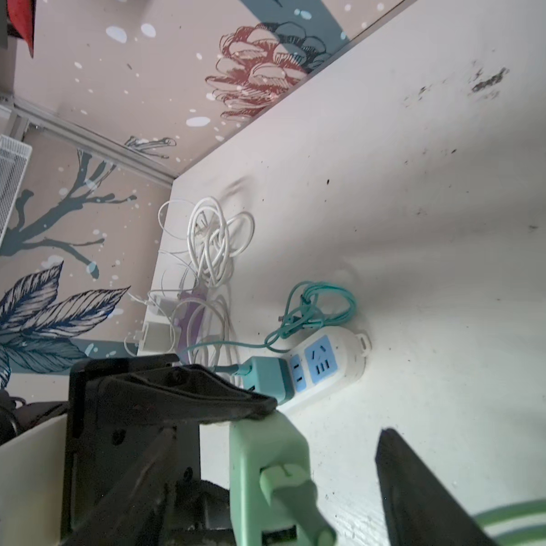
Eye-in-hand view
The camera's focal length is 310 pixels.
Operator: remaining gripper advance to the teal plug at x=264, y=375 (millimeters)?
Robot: 163mm.
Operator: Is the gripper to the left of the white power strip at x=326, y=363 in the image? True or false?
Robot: True.
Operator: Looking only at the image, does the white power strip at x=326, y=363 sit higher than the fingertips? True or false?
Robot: True.
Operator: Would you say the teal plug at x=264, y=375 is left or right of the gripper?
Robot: Left.
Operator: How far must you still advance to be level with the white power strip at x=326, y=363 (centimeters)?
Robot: 16cm.
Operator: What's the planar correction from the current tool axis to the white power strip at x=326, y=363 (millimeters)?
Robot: Right 48mm, down 119mm.
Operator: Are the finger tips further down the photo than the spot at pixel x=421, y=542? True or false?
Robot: False.
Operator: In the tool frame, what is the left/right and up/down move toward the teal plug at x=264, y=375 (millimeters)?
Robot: Left 12mm, down 136mm.
